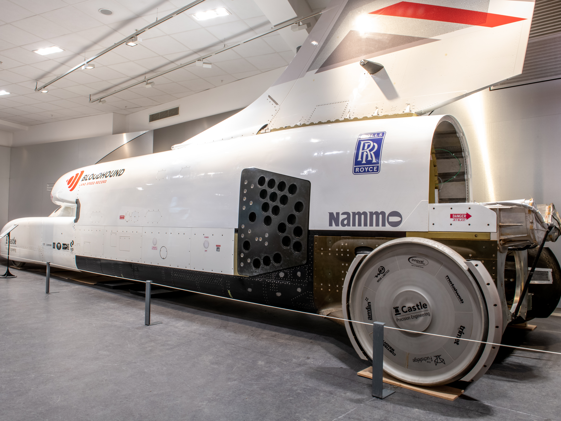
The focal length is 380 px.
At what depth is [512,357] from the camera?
13.4 feet

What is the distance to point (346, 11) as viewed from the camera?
473 centimetres

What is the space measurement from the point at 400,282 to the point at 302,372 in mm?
1201

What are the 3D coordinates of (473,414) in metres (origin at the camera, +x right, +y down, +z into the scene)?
(1.38, 1.47, 2.75)

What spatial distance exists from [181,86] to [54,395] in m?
10.5

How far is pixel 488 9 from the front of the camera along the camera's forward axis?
153 inches

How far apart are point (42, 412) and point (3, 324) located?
3.02 meters

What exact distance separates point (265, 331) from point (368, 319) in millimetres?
1671

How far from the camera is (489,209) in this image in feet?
10.7

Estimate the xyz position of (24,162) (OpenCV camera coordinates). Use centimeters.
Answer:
(-1174, -222, 1722)

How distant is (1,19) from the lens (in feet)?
26.6

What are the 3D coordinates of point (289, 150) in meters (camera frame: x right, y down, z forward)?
(0.11, -0.73, 4.59)

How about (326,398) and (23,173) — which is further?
(23,173)

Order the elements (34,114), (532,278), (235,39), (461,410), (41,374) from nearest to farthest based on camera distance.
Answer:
(461,410) → (41,374) → (532,278) → (235,39) → (34,114)

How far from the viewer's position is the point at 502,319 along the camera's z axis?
3.02 m

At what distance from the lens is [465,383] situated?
320 centimetres

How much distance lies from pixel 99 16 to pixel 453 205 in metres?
8.18

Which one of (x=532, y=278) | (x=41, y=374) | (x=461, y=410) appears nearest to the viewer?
(x=461, y=410)

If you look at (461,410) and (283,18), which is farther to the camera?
(283,18)

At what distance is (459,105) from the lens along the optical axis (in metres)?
7.23

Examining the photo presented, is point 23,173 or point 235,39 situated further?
point 23,173

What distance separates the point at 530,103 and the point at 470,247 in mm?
4757

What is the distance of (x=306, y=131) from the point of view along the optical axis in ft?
15.2
